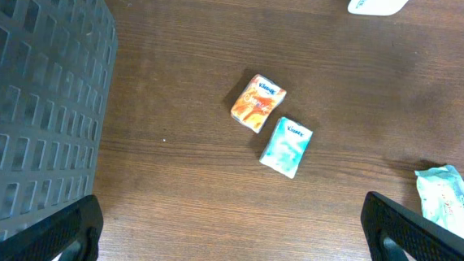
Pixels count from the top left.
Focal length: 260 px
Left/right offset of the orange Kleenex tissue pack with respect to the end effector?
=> 4.1 cm to the right.
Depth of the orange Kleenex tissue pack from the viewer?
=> 39.8 cm.
